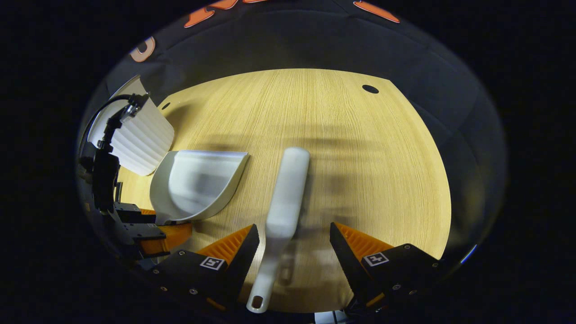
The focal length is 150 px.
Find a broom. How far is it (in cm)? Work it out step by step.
Location: (283, 202)
Endpoints: (265, 227), (294, 234)
Size in the image = √((294 − 265)² + (234 − 227)²) = 30 px
True size ≈ 3.2 cm
Distance from the camera = focal length × true size ÷ size in the image = 150 × 3.2 ÷ 30 = 16.0 cm
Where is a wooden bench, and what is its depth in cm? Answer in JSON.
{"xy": [350, 148], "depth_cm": 22.2}
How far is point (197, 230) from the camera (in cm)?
19.3
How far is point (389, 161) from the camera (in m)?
0.206
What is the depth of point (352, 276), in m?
0.073
